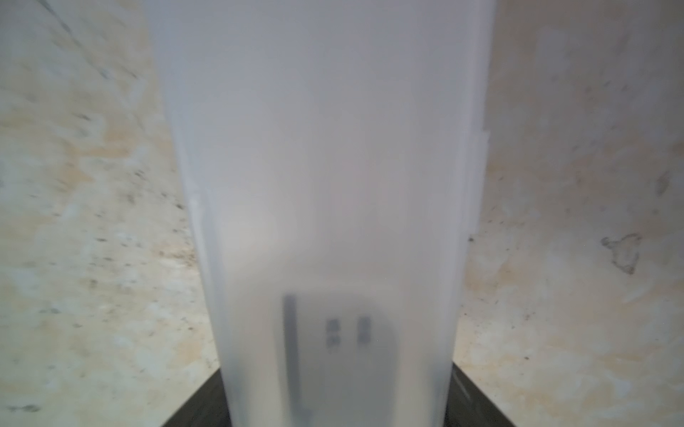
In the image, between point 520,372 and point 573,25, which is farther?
point 520,372

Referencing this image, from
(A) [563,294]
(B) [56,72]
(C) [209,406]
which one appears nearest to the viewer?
(C) [209,406]

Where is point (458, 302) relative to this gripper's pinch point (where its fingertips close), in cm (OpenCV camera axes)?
(6.5, -1.1, 3.5)

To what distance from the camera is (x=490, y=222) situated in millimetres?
122

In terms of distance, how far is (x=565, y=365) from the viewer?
14.7cm

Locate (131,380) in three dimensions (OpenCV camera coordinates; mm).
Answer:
(-112, 79, 130)

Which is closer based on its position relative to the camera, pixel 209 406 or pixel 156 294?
pixel 209 406

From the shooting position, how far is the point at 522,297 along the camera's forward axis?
0.437 ft

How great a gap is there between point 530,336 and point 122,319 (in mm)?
224

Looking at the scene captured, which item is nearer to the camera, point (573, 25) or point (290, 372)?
point (290, 372)

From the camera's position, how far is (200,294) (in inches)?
4.74

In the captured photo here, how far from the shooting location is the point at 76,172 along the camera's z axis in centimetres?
10.4

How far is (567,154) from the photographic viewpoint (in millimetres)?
116

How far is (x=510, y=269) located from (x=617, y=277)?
0.07m

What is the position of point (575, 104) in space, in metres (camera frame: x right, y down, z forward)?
(0.110, -0.052, 0.111)

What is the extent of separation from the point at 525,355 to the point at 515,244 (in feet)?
0.22

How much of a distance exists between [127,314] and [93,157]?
0.07 meters

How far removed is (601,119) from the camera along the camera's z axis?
0.11 meters

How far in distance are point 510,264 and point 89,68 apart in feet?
0.69

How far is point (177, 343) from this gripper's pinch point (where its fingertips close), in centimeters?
9.1

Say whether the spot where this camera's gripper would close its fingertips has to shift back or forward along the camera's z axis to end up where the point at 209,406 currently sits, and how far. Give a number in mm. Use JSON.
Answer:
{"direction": "back", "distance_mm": 28}

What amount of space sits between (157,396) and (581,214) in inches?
9.68

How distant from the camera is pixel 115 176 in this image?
0.346ft

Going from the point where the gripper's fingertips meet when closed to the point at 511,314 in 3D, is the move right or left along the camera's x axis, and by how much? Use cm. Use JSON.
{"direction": "right", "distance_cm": 9.7}

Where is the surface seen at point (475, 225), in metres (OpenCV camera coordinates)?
(0.069, 0.001, 0.121)

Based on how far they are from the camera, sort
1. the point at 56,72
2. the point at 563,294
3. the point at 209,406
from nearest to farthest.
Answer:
the point at 209,406 < the point at 56,72 < the point at 563,294

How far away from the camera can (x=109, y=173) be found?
0.10m
